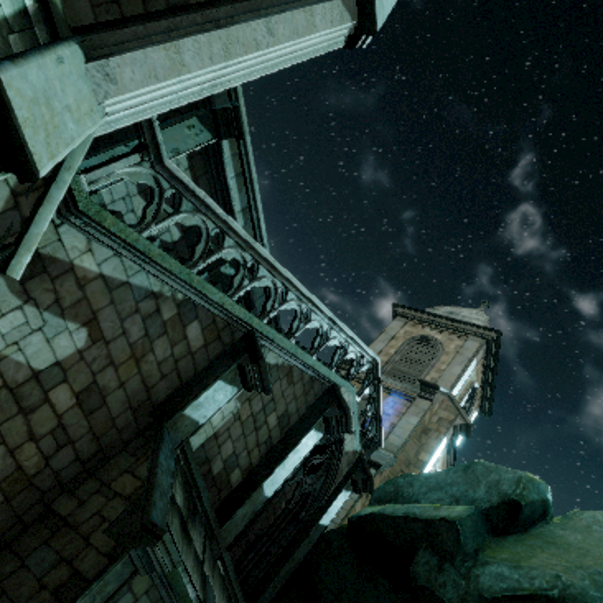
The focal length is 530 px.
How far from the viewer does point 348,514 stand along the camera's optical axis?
56.6ft

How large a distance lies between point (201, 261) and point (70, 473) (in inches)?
143

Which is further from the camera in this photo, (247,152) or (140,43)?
(247,152)

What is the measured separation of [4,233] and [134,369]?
315 centimetres

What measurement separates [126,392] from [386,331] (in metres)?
21.2

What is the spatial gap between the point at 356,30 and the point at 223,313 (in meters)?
5.16

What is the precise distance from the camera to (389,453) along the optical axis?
65.1ft

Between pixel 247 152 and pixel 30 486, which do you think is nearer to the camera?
pixel 30 486

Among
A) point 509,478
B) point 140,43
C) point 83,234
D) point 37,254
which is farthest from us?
point 509,478

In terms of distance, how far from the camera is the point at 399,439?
2042cm

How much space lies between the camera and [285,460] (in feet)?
36.7

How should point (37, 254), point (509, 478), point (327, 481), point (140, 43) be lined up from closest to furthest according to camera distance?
point (140, 43)
point (37, 254)
point (509, 478)
point (327, 481)

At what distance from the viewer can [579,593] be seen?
8.38 metres

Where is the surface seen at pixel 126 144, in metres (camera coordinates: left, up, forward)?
(3.12, 2.76, 9.41)

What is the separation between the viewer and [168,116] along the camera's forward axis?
10.3m

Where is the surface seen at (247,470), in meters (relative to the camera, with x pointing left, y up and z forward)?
(1.13, -3.56, 10.85)

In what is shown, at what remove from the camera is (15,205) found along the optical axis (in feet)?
17.0

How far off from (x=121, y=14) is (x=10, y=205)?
2362mm

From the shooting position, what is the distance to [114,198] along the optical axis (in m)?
9.74

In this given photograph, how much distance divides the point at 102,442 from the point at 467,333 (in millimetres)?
22125

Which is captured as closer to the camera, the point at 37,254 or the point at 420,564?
the point at 37,254

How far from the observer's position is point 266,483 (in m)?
10.8

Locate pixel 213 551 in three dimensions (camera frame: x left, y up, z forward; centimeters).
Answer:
(169, -477, 979)
